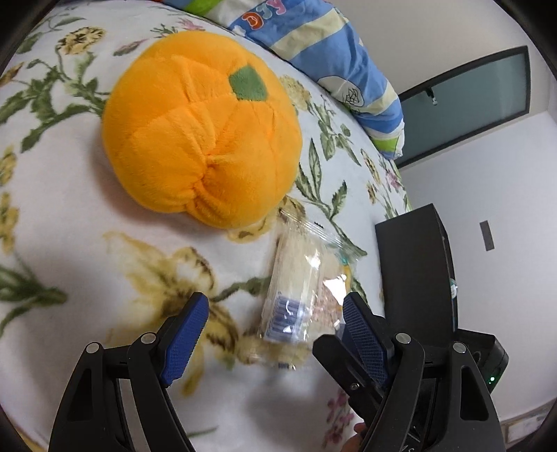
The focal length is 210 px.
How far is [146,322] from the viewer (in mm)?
98

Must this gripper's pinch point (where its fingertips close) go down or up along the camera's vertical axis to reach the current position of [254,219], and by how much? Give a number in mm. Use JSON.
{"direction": "up", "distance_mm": 45}

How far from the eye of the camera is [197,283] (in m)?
0.127

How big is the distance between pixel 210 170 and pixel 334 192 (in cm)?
21.3

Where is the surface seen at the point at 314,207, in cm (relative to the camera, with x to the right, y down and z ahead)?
(4.0, -3.2, 22.7)

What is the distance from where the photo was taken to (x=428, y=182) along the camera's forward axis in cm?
163.4

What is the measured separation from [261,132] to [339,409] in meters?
0.266

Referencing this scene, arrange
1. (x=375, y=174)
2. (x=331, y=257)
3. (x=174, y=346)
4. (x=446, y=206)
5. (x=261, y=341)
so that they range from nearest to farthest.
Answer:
(x=174, y=346)
(x=261, y=341)
(x=331, y=257)
(x=375, y=174)
(x=446, y=206)

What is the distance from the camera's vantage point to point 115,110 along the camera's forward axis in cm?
6.7

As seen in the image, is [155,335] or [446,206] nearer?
[155,335]

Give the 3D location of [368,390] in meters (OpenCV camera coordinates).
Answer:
(0.052, 0.087, 0.090)

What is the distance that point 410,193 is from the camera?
177.8 cm

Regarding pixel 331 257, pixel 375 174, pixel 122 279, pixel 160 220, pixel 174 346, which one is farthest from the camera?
pixel 375 174

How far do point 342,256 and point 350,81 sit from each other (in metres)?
0.397

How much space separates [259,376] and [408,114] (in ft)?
5.639

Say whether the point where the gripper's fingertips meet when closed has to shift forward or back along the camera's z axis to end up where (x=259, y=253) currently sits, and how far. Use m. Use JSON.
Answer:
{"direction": "forward", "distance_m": 0.034}

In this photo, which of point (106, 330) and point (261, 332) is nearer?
point (106, 330)

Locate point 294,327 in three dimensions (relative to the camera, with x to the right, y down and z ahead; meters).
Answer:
(0.013, 0.065, 0.146)

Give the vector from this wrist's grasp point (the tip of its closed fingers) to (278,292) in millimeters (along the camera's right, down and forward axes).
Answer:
(2, 5, 19)

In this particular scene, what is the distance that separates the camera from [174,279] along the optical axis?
11.7cm

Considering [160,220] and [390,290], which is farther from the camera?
[390,290]

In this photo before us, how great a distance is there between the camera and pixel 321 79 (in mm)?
374

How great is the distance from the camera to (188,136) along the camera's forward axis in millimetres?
80

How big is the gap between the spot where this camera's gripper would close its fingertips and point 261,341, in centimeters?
4.4

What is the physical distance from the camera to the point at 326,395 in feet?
0.543

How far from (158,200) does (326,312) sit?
14.6 centimetres

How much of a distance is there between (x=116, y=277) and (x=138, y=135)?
0.077 meters
